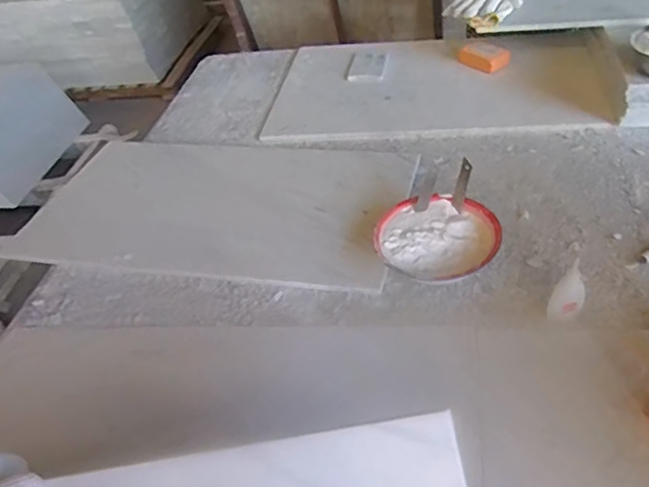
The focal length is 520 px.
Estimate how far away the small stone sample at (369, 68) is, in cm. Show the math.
Edge pixels: (348, 67), (385, 67)
True size ~ 8.3 cm
Size in pixels = 385 - 348 = 37 px
Distance = focal length * true size / size in pixels = 520 * 8.3 / 37 = 116.6 cm
